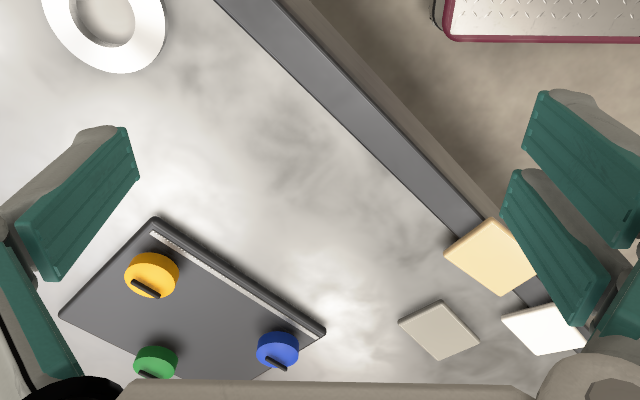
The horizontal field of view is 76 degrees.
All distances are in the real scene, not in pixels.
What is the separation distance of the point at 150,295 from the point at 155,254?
1.79 inches

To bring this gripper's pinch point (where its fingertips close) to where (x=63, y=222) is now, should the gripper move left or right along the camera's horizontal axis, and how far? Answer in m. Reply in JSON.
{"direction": "left", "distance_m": 0.062}

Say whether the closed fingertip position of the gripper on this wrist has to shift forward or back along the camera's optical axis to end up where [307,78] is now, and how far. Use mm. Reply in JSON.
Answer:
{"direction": "forward", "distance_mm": 206}

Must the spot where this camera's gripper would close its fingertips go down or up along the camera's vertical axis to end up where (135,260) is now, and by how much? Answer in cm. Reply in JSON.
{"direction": "down", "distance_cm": 7.7}

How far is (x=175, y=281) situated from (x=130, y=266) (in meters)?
0.05

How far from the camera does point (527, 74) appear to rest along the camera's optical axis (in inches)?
46.83

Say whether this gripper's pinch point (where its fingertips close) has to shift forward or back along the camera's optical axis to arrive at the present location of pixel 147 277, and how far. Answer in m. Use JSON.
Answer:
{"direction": "forward", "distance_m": 0.289}

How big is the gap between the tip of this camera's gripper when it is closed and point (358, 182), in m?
0.28

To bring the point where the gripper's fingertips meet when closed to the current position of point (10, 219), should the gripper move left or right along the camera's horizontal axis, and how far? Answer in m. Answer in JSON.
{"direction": "left", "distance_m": 0.069}

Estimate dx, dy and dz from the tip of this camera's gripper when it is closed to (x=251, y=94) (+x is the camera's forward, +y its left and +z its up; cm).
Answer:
(22.2, 6.0, 7.6)

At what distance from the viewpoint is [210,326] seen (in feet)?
1.67

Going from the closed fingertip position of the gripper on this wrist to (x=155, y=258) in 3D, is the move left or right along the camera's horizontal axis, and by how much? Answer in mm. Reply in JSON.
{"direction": "left", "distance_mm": 171}

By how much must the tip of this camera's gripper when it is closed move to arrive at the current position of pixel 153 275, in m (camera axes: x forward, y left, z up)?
(0.288, 0.171, -0.091)

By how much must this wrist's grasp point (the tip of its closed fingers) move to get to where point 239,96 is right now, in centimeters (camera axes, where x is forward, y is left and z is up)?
(22.3, 7.1, 7.5)

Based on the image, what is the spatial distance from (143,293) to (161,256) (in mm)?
45

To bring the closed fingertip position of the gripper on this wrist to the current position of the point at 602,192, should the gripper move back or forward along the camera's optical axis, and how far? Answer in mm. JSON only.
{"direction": "back", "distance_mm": 40}

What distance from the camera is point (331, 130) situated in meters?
0.37

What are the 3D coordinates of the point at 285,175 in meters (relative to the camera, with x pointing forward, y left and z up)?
(0.398, 0.034, 0.024)

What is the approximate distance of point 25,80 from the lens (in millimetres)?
347

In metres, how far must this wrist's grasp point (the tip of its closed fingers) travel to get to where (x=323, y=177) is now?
0.27
